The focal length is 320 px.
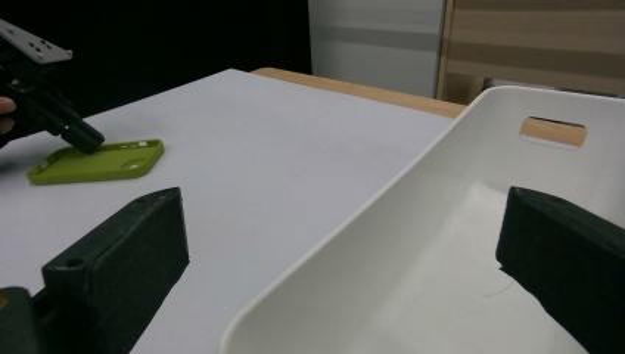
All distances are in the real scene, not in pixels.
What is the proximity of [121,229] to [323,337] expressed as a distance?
12.5 centimetres

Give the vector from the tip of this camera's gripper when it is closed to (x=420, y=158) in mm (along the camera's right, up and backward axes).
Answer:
(53, 17, -68)

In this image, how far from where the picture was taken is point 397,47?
1.532 m

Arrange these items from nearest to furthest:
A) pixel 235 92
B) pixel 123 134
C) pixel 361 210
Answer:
pixel 361 210 → pixel 123 134 → pixel 235 92

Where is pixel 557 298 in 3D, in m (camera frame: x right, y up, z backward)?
(0.059, -0.029, -0.076)

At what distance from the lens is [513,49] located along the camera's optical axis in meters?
1.241

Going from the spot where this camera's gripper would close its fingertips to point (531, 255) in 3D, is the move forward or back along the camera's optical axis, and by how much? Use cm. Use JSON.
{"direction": "back", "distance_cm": 3.0}

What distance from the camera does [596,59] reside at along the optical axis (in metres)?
1.090

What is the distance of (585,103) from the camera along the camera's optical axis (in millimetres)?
218

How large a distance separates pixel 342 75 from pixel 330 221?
167.9 centimetres

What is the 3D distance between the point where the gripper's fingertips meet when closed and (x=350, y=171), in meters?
0.233

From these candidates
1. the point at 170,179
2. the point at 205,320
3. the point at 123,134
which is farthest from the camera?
the point at 123,134

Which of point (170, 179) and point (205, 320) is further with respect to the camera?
point (170, 179)

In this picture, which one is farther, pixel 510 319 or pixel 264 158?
pixel 264 158

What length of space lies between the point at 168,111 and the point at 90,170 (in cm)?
18.9

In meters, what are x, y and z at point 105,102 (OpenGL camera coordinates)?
(-0.657, 0.236, -1.012)

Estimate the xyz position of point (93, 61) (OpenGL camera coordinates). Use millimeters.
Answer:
(-659, 348, -960)

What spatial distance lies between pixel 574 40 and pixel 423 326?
1365 mm

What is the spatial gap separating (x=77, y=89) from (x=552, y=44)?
5.251 ft

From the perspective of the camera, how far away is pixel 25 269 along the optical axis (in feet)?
0.880

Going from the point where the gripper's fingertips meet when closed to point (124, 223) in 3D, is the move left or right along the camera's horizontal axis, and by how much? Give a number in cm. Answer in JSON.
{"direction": "left", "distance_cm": 5.0}

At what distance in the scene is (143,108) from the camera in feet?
1.893

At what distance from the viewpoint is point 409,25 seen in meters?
1.445

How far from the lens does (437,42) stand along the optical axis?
140.0 centimetres

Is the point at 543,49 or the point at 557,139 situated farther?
the point at 543,49

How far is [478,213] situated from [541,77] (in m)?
1.275

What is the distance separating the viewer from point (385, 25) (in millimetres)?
1524
